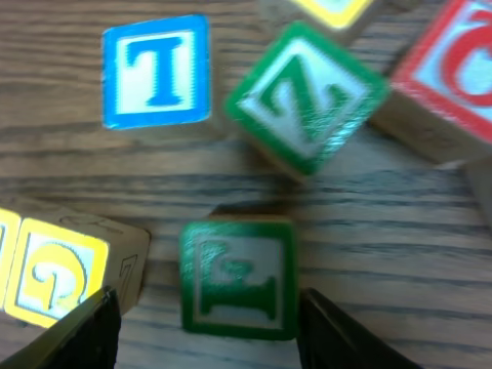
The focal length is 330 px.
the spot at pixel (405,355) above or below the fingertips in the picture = below
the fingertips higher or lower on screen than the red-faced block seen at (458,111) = lower
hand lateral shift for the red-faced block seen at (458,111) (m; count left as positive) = -0.06
